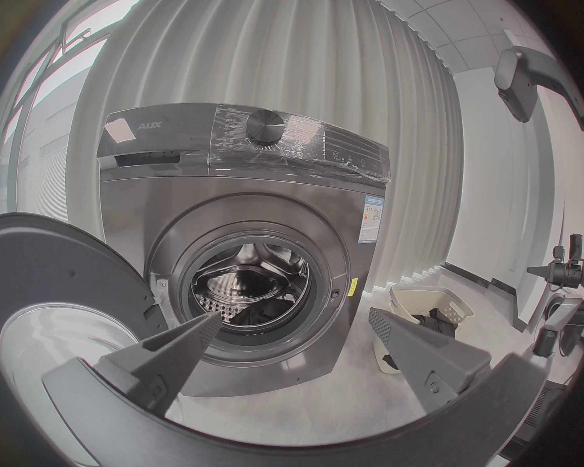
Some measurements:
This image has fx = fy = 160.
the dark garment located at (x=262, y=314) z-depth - 47.2 centimetres
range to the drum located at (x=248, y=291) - 66.4 centimetres
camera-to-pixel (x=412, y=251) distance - 125.4 centimetres
